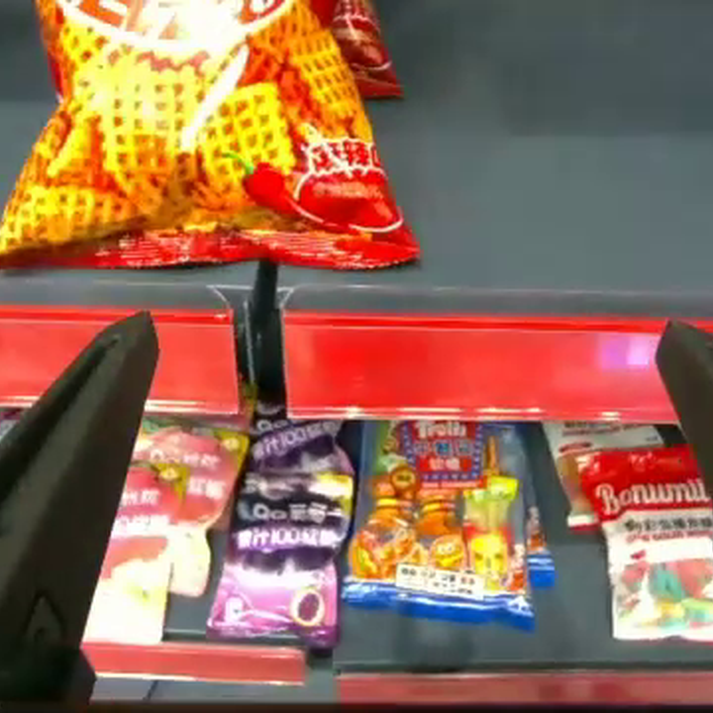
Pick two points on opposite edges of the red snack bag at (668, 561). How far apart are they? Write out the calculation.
Actual size ≈ 14.2 cm
Edges: (645, 450), (685, 638)
Apparent size = √((685 − 645)² + (638 − 450)²) = 192 px
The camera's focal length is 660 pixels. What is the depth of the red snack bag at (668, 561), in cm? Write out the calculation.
Distance from the camera = focal length × actual size / apparent size = 660 × 14.2 / 192 = 48.8 cm
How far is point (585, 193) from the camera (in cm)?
24.3
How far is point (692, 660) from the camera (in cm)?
46.7
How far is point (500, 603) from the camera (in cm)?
47.0
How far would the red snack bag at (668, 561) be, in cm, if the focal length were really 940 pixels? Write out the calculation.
Distance from the camera = focal length × actual size / apparent size = 940 × 14.2 / 192 = 69.5 cm
